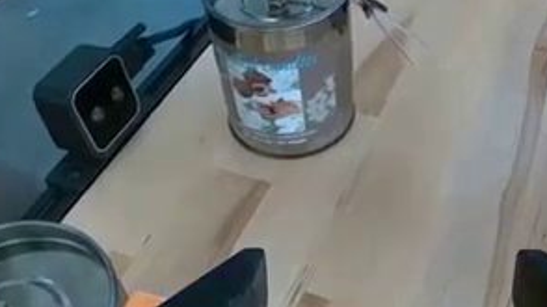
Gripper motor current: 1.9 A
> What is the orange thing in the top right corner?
The orange thing is at the bottom, not top right.
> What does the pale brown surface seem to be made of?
It seems to be made of wood.
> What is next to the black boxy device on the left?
A metal can with a picture label is next to it.
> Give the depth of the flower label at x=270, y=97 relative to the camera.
31.8 centimeters.
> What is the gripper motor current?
The gripper motor current is 1.9 A.
